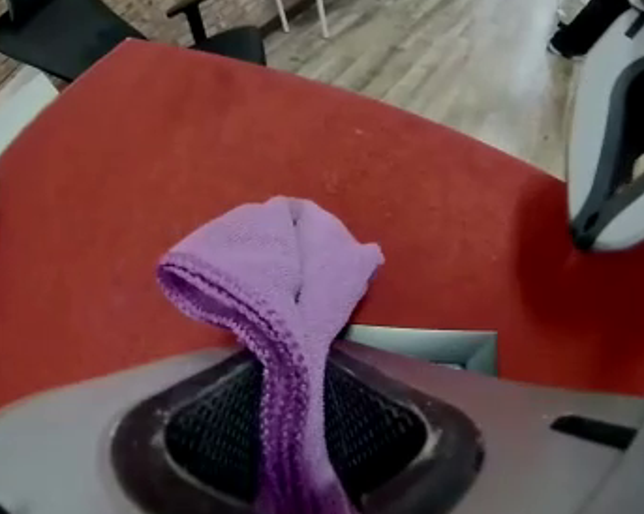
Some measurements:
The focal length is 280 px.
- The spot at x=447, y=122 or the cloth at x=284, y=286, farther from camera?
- The spot at x=447, y=122.
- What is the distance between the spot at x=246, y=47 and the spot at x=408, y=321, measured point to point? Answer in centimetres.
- About 107.5 cm.
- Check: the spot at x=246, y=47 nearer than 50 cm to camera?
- No.
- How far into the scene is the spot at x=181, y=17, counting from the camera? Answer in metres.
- About 1.116 m.
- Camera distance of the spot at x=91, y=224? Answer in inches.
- About 8.1 in.
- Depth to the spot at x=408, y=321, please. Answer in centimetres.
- About 14.9 cm.
